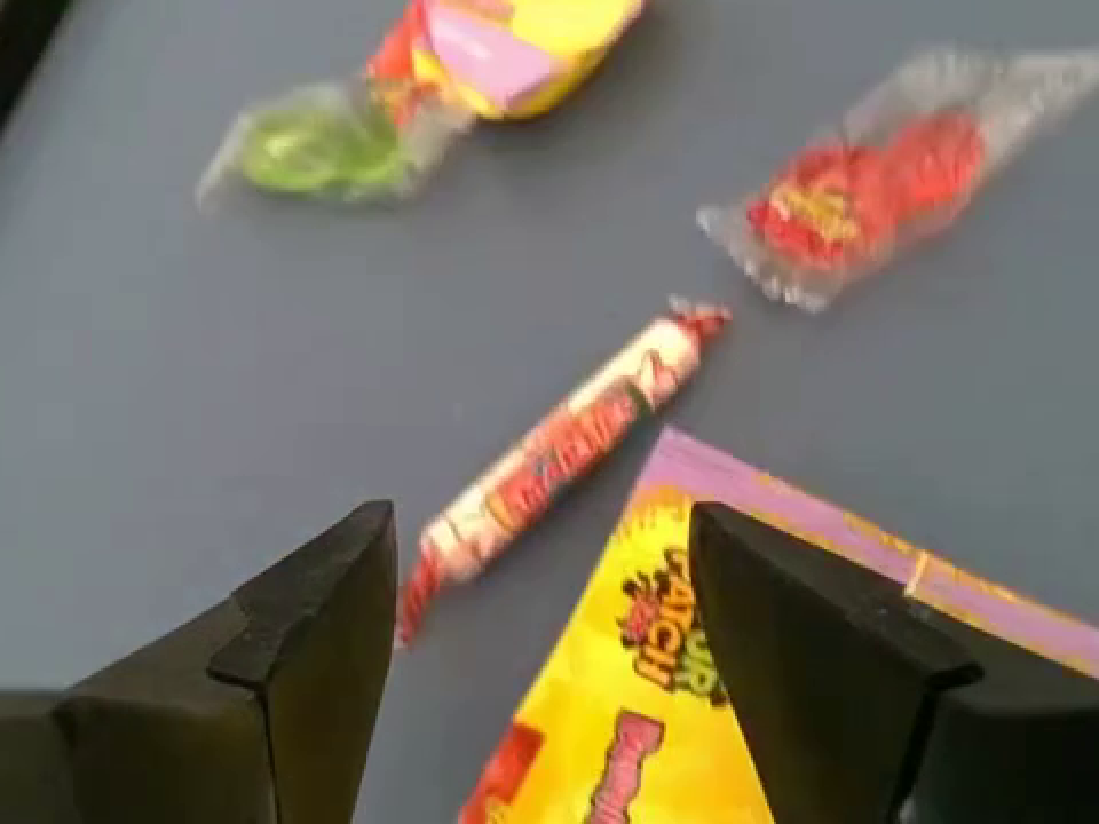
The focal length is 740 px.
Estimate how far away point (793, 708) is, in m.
0.081
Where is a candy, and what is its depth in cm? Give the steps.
Location: (504, 502)
Endpoints: (527, 437), (569, 482)
Span in the image = √((569 - 527)² + (482 - 437)²) = 62 px
Real span ≈ 1.1 cm
Distance from the camera = focal length × real span / span in the image = 740 × 1.1 / 62 = 13.1 cm
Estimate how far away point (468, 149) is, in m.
0.187
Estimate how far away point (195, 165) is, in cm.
20.6
